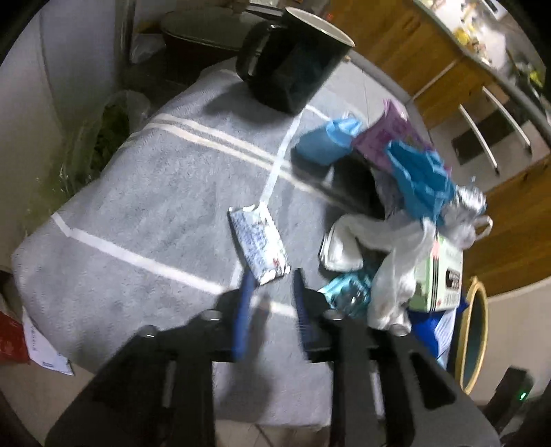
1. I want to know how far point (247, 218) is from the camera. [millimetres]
158 mm, roughly.
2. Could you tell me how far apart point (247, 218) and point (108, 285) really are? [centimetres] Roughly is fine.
Around 11 cm.
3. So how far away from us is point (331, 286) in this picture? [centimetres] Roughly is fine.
17 cm.
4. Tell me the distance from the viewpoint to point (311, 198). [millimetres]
Roughly 195 mm from the viewpoint.
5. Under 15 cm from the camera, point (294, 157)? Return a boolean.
false
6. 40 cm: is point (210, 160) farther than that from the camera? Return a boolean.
false
